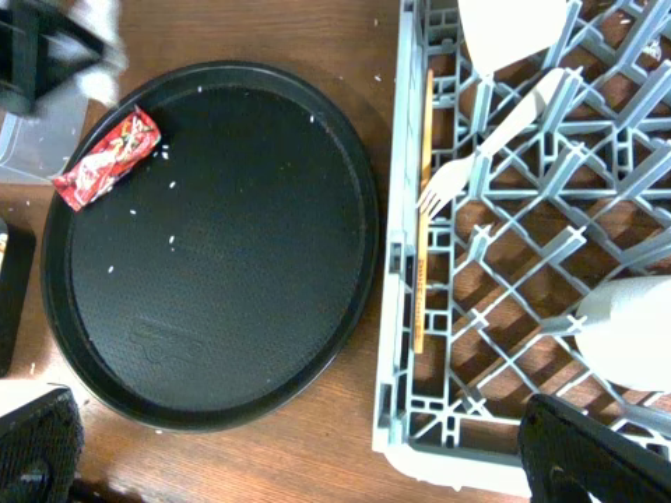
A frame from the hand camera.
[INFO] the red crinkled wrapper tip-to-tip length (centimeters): 12.8
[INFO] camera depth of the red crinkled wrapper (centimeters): 48.1
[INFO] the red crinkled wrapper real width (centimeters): 4.3
